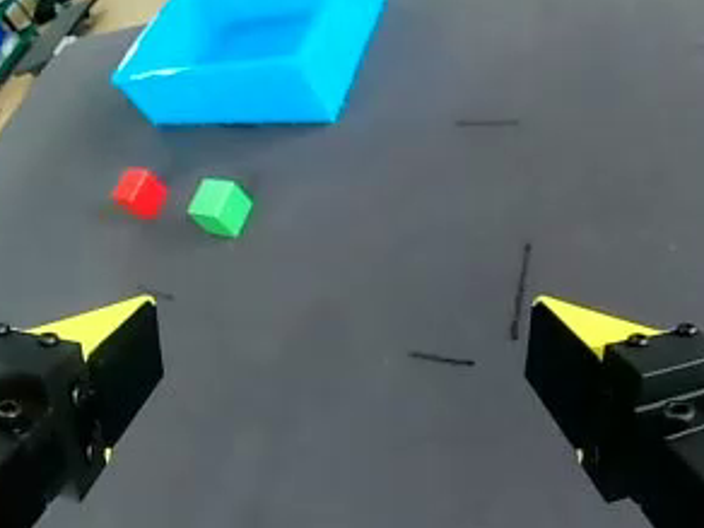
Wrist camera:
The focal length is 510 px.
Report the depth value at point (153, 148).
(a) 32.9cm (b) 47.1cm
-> (b)
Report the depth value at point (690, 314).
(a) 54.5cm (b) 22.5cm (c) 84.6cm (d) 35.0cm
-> (b)
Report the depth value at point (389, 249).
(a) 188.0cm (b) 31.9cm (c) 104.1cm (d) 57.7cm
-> (b)
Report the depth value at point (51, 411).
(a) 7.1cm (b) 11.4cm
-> (a)
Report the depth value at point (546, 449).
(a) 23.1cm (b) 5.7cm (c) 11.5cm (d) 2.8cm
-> (a)
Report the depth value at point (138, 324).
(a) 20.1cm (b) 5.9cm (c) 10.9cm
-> (c)
